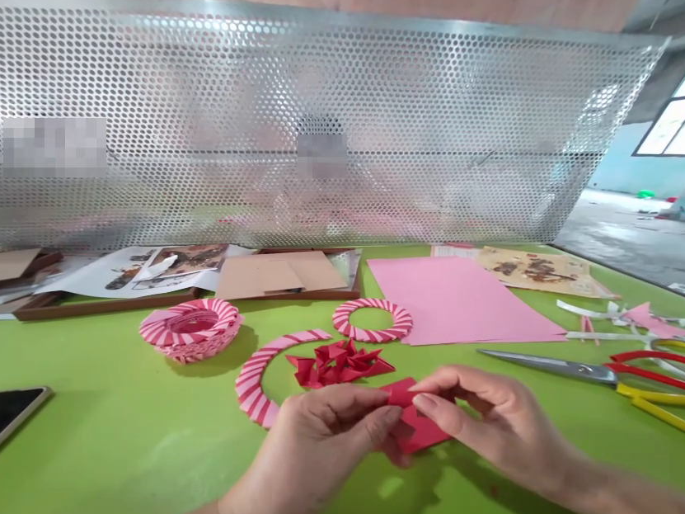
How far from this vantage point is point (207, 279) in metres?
0.441

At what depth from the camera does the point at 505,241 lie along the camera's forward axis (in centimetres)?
69.2

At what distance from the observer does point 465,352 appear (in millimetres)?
303

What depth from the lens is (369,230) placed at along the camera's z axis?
784mm

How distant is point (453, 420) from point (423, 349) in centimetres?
15.8

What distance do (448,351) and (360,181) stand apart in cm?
93.4

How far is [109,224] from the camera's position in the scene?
73.7 cm

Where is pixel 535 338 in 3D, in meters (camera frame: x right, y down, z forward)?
(0.245, 0.137, 0.325)

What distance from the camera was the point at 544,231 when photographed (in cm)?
65.8

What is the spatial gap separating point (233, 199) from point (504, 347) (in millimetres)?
1057

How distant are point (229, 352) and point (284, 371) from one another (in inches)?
3.11

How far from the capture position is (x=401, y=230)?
2.581ft

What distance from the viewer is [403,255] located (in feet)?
1.935

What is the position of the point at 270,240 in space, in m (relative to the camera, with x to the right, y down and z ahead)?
(-0.182, -0.057, 0.669)

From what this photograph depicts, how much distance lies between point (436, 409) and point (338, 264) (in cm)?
36.5

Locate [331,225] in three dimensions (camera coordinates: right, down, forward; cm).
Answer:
(-3.5, -13.0, 80.2)

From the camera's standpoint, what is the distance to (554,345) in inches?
12.38

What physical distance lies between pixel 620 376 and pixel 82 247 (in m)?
0.976
